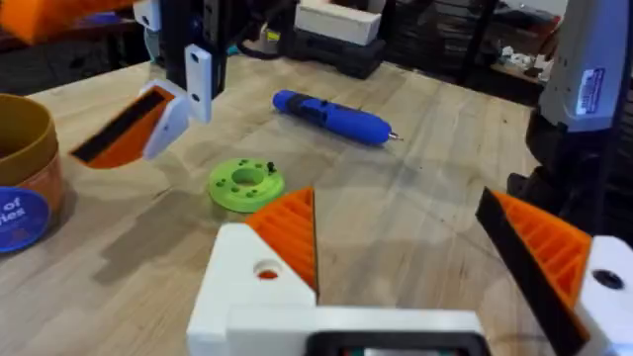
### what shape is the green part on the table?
It's a flat round disc with a hole in the middle.

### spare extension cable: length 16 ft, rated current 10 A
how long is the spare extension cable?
The spare extension cable is 16 ft long.

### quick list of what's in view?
A wooden table with a green ring, a blue screwdriver-like tool, a brownish-orange container at the left edge, and white and orange gripper fingers.

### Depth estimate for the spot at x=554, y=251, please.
123 millimetres

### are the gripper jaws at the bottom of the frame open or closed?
open

